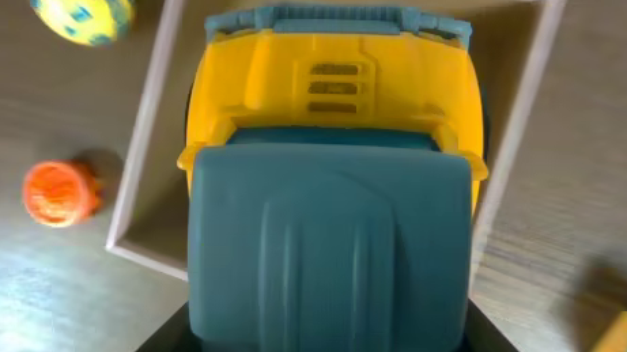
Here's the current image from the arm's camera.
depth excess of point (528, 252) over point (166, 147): 5 centimetres.
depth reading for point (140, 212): 25 centimetres.
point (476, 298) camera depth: 31 centimetres.
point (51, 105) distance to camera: 36 centimetres.
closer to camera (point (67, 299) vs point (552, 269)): Point (552, 269).
